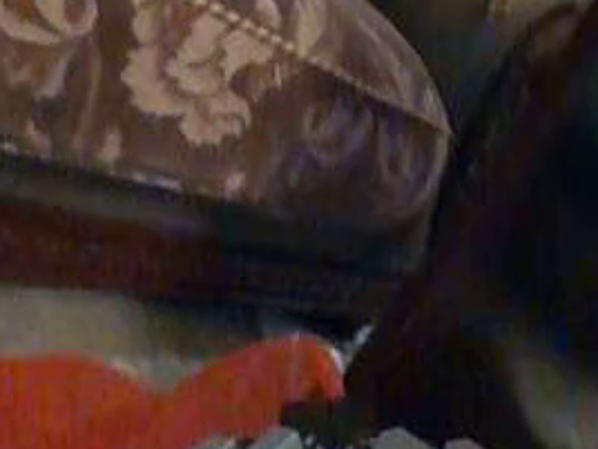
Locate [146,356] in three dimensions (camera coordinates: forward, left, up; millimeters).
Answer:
(1080, 226, -144)

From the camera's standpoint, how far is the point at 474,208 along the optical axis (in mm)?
685

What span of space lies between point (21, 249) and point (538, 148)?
1.988 ft

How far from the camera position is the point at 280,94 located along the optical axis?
0.884 m

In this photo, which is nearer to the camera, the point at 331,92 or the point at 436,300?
the point at 436,300

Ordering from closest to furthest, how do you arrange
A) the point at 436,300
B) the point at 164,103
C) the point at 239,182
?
the point at 436,300 < the point at 164,103 < the point at 239,182

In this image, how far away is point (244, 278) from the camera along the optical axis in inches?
46.06

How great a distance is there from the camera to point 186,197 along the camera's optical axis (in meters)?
0.860

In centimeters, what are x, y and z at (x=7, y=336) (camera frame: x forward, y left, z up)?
(93.6, 37.5, -10.7)

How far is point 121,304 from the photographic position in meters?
1.108

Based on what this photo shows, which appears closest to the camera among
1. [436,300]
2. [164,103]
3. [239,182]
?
[436,300]

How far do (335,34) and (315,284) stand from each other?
416 millimetres

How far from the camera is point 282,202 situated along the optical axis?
3.158 feet

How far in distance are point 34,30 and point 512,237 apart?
459 millimetres

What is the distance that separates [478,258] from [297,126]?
32.2cm

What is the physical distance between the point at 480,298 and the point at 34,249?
1.773 feet

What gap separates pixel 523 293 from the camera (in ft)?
2.240

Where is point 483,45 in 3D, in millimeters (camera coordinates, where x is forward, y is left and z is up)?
(1216, -309, 226)

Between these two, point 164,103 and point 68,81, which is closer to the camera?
point 68,81

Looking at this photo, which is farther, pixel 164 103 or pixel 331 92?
pixel 331 92

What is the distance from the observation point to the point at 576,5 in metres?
1.226

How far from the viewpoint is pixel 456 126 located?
123.4cm

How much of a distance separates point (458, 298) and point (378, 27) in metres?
0.516
